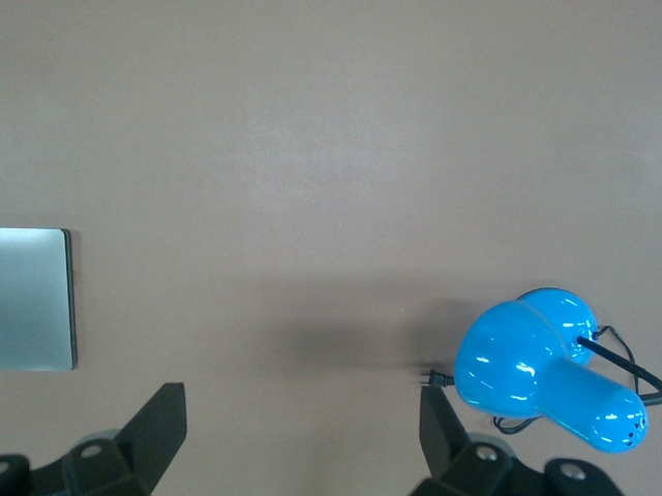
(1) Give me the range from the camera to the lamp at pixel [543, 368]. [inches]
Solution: About 13.4 in
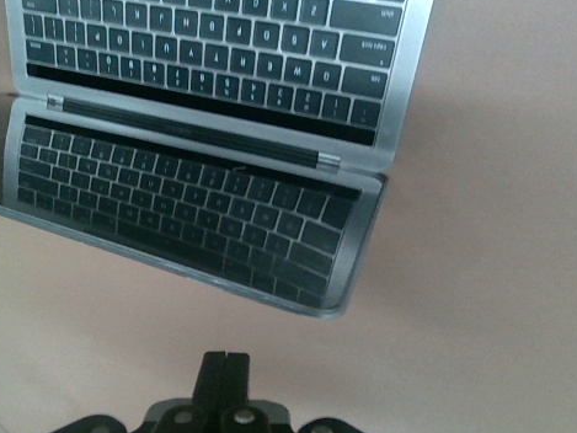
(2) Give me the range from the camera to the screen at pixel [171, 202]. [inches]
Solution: About 9.5 in
